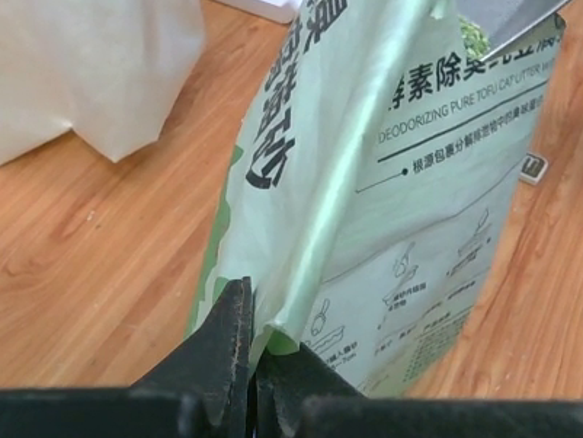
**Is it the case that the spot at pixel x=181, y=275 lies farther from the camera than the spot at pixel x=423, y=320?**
yep

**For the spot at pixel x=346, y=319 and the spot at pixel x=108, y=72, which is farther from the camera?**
The spot at pixel x=108, y=72, I'd say.

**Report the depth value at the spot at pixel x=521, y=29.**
Maybe 22.9cm.

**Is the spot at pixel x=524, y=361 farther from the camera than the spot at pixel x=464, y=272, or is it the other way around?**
The spot at pixel x=524, y=361 is further away.

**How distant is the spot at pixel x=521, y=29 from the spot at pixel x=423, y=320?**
Looks like 12.2cm.

